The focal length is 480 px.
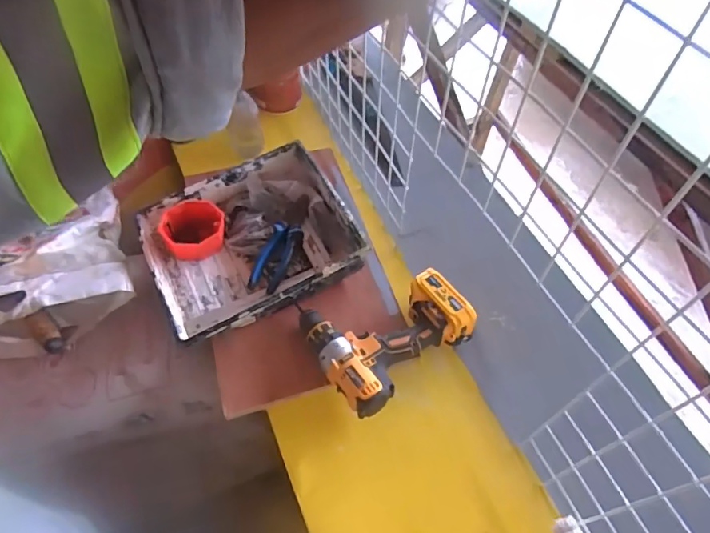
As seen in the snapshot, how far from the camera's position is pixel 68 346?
0.755 meters

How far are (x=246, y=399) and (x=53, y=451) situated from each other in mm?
357

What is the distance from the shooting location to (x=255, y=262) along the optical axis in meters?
0.809

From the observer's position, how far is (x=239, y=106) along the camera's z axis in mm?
936

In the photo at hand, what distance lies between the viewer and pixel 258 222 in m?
0.834

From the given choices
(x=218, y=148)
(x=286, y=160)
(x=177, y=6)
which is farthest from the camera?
(x=218, y=148)

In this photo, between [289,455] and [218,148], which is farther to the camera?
[218,148]

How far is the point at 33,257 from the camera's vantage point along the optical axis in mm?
761

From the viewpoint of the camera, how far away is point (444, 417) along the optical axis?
2.366 feet

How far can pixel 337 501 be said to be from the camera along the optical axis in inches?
25.47

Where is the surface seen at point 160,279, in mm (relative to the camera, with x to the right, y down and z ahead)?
(-313, 21, 766)

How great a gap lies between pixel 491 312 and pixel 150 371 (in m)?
0.566

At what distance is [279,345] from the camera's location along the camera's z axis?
0.753m

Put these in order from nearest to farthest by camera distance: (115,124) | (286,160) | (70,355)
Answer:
(115,124), (70,355), (286,160)

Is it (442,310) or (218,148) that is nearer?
(442,310)

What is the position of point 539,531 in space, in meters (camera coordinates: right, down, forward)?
(0.241, 0.346, 0.623)

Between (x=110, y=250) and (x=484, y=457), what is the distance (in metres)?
0.700

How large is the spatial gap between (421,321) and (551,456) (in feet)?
0.823

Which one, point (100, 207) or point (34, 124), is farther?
point (100, 207)

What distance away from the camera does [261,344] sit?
753 millimetres

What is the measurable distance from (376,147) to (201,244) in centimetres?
33.5

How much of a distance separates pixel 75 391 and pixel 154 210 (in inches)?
12.67

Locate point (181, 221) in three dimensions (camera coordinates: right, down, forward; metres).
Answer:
(-0.305, -0.080, 0.841)
